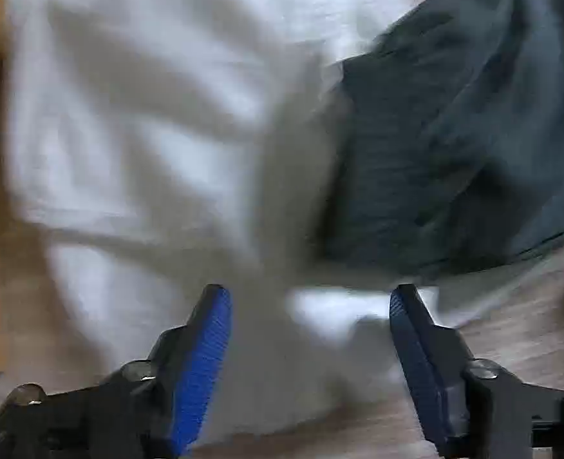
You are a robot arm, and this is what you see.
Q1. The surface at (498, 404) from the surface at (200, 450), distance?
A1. 169 millimeters.

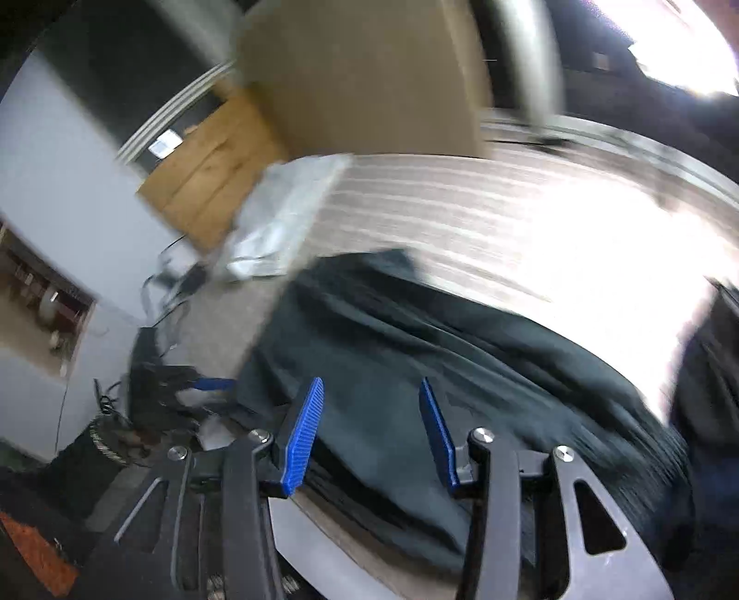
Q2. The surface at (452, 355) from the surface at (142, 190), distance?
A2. 754 millimeters.

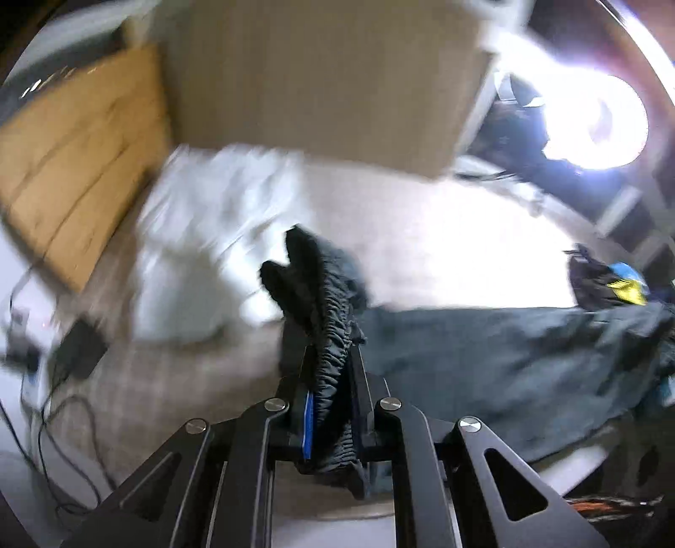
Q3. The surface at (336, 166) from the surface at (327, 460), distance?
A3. 483 millimeters.

